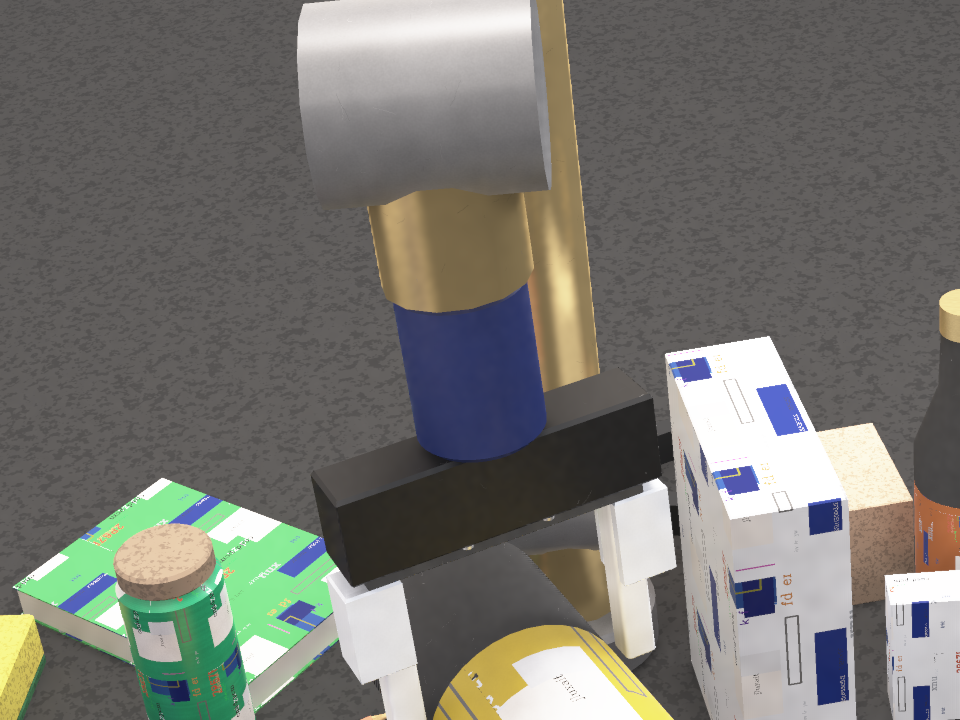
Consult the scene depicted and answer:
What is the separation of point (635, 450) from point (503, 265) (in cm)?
11.1

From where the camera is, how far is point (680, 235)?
69.15 inches

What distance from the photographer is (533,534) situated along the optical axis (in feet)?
4.080

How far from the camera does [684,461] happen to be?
117.9 centimetres

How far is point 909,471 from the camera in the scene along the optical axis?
1.439m

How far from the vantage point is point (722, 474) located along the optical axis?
3.544 feet

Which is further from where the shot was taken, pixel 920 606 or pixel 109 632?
pixel 109 632

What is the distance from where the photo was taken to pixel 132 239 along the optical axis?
6.124ft

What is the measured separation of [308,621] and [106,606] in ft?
0.450

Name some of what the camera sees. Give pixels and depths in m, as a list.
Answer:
- box (760, 539): 1.057 m

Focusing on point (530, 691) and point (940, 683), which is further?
point (940, 683)

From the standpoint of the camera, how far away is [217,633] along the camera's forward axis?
1217 mm

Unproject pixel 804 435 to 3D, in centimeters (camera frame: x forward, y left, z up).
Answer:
(110.1, -16.5, -3.8)

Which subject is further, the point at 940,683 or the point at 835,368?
the point at 835,368

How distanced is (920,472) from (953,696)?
12.8 centimetres

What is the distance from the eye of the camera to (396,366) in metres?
1.633

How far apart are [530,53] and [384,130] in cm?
5.5

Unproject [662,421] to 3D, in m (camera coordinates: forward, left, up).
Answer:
(1.482, -0.125, -0.042)
